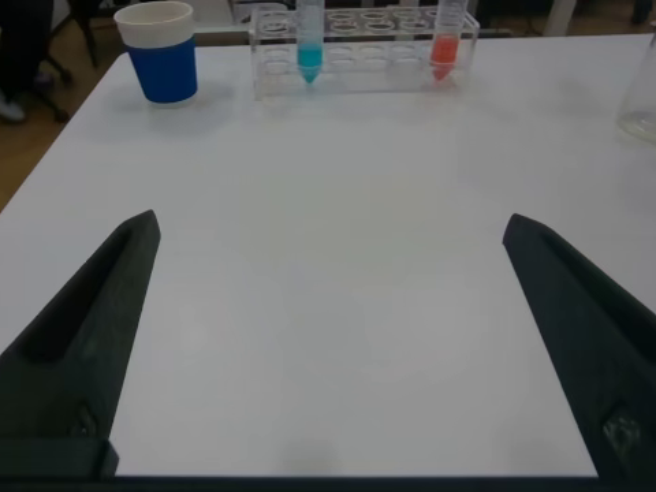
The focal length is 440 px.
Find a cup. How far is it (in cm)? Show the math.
Location: (155, 25)
Edges: (129, 54), (194, 51)
Apparent span = √((194 − 129)² + (54 − 51)²) = 65 px
True span ≈ 6.3 cm
Distance = focal length × true span ÷ apparent span = 440 × 6.3 ÷ 65 = 42.6 cm
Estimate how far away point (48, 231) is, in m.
0.341
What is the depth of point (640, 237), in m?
0.320
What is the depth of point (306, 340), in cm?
26.4
